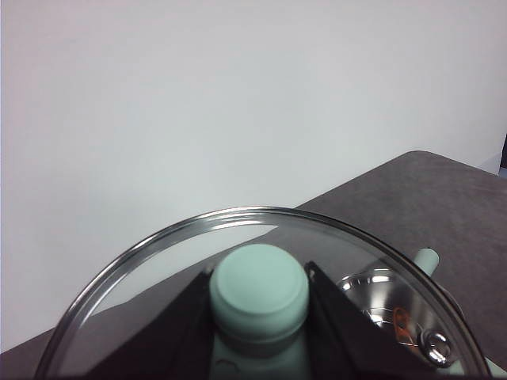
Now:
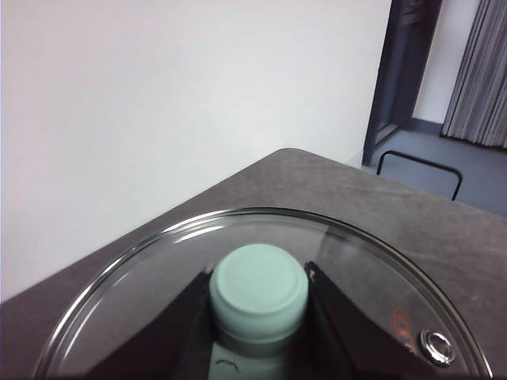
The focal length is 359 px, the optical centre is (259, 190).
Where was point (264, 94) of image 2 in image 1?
[396, 104]
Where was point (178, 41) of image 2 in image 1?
[329, 71]
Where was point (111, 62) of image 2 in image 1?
[283, 92]
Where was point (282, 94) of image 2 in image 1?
[413, 103]
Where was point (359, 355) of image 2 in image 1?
on the gripper
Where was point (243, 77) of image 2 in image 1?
[378, 91]
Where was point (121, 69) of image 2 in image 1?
[289, 96]
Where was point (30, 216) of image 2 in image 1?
[228, 196]
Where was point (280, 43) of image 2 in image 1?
[414, 59]
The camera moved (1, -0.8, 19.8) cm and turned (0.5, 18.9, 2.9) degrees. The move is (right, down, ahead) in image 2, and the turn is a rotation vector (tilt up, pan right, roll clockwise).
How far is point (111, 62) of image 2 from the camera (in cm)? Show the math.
In image 1: (283, 92)
Lens distortion: small
Corrected for the turn = (283, 92) rotated by (-0.5, -18.9, -2.9) degrees = (157, 94)
Parallax in x = 157 - 111 = 46 px
Pixels from centre = 157 - 259 = -102 px
Depth = (focal length * move right - pixels from centre * move ahead) / parallax = (359 * 1 - (-102) * 19.8) / 46 = (359 - (-2019.6)) / 46 = 2378.6 / 46 = 51.7 cm
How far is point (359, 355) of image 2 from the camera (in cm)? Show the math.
In image 1: it moves with the camera, so can't triangulate
Estimated depth: about 7.2 cm
